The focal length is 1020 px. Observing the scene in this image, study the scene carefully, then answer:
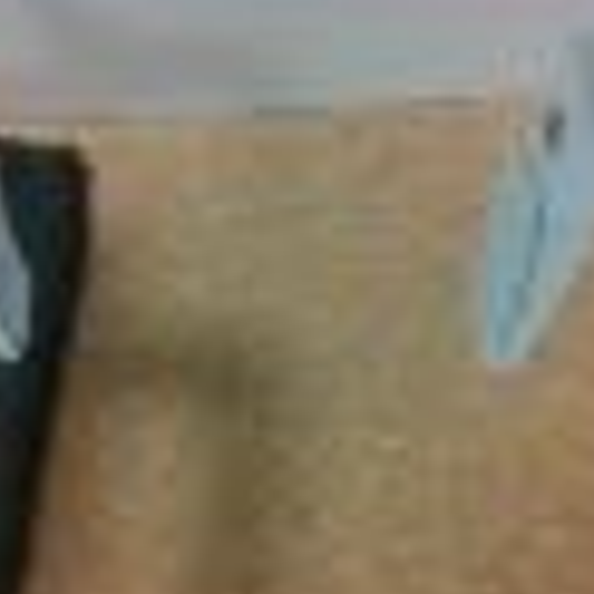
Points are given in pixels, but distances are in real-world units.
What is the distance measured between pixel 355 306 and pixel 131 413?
0.113 meters

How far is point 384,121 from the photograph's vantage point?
524 millimetres

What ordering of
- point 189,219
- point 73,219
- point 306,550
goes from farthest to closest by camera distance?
point 189,219, point 306,550, point 73,219

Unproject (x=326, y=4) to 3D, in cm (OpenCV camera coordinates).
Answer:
(1.4, -13.8, 48.6)

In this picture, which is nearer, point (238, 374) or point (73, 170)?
point (73, 170)

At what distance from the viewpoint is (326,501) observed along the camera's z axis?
43.2cm

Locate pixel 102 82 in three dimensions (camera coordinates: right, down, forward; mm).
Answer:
(-98, -108, 516)

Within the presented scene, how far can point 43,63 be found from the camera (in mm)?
502

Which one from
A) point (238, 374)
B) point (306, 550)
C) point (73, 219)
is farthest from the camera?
point (238, 374)

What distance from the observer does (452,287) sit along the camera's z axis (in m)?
0.474

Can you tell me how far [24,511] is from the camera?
0.284 m

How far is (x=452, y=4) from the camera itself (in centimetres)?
48.9

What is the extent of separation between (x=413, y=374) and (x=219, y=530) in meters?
0.109

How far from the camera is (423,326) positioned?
46.6 cm

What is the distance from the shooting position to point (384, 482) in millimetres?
434

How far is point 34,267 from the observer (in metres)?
0.310

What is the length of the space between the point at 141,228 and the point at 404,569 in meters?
0.210

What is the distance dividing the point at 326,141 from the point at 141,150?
0.316 feet

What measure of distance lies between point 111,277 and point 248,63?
0.127 metres

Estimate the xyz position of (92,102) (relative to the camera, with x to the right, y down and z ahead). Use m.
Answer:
(-0.105, -0.100, 0.527)

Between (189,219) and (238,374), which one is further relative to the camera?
(189,219)

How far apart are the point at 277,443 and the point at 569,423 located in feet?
0.409

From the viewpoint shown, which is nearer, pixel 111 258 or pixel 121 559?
pixel 121 559
